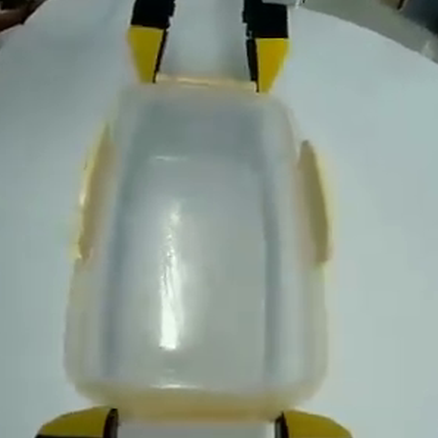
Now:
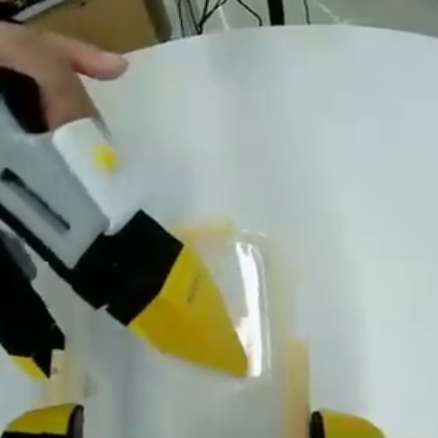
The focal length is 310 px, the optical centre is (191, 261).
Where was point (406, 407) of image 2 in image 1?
[370, 289]
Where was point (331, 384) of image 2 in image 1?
[310, 254]
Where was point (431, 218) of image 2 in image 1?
[387, 160]
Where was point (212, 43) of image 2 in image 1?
[225, 0]
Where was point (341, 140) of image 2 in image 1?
[321, 90]
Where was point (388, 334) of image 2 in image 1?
[353, 227]
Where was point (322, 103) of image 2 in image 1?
[309, 63]
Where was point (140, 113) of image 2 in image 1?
hidden
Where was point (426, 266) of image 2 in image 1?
[382, 190]
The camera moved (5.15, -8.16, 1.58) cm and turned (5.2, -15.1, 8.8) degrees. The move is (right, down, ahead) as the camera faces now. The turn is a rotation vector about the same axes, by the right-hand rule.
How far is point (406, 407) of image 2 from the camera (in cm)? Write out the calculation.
In image 1: (370, 289)
Lens distortion: too large to triangulate
Depth ≈ 14.9 cm
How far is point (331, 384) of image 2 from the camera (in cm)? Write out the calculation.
In image 1: (310, 254)
Lens distortion: too large to triangulate
Depth ≈ 17.0 cm
